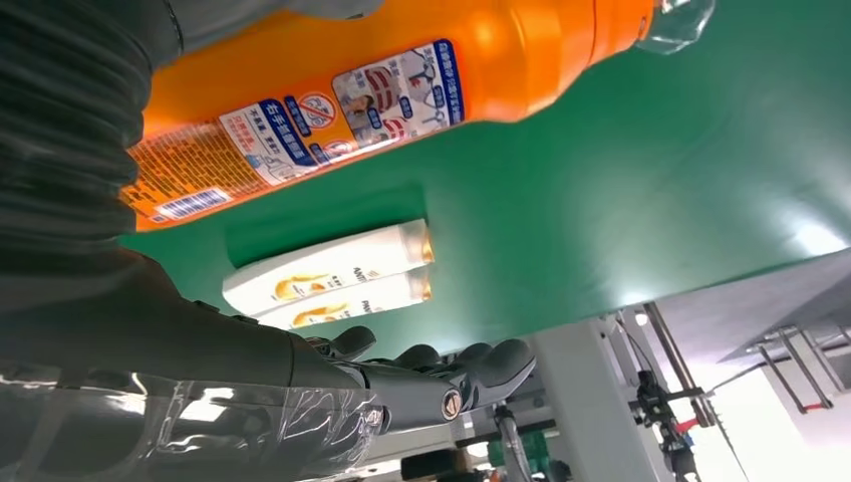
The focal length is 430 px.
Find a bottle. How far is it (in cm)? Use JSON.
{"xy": [364, 256], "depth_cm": 37.3}
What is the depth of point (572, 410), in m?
1.395
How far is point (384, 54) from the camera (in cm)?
17.0
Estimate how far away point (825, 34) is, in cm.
30.2
